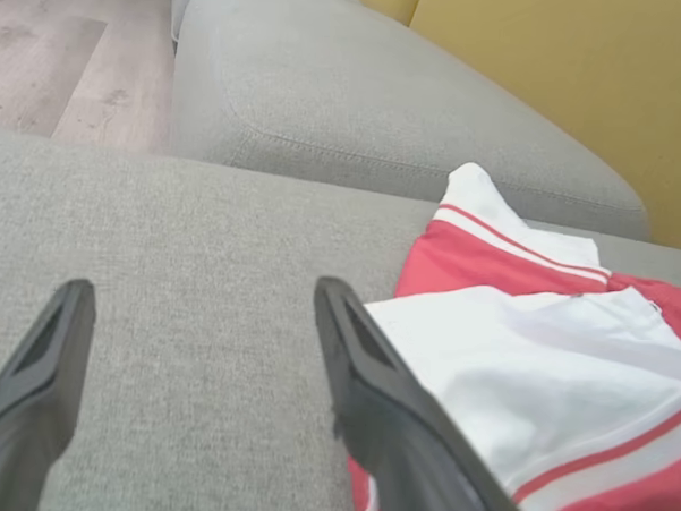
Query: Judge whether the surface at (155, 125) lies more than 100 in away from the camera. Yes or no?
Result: No
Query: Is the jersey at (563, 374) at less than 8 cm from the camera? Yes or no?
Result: No
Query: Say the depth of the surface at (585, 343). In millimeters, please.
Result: Approx. 219 mm
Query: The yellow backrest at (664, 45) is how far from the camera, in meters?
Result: Approx. 0.869 m
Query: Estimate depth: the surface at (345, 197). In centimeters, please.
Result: Approx. 39.1 cm
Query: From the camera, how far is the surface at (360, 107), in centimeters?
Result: Approx. 66.4 cm
